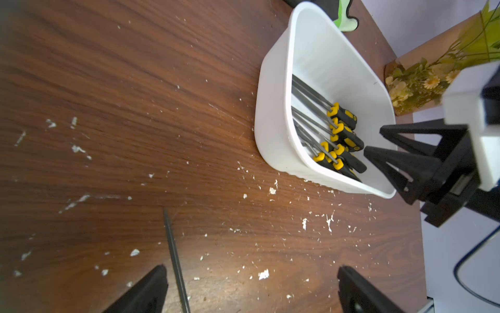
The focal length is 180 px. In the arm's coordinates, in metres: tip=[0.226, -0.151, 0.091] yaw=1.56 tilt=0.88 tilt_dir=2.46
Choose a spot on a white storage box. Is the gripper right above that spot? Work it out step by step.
White storage box: pixel (313, 52)
Where the gripper would land: (200, 244)
Offset right in the picture ≈ 0.119 m
Offset up in the picture ≈ 0.208 m
Picture right, in the arm's axes = (cos(yaw), sin(yaw)) = (cos(1.56), sin(1.56)) = (0.011, 1.000)
Picture up, in the arm's axes = (-sin(yaw), cos(yaw)) = (-1.000, 0.011)
Move = offset right · picture right + offset up · picture up = 0.119 · (0.011, 1.000) + 0.208 · (-1.000, 0.011) = (-0.207, 0.121) m
Target = tip + move = (0.226, -0.151) + (-0.207, 0.121) = (0.019, -0.030) m
Distance to move = √((-0.207)² + 0.121²) = 0.240 m
Lined up (within 0.02 m)? 0.240 ≥ 0.02, so no
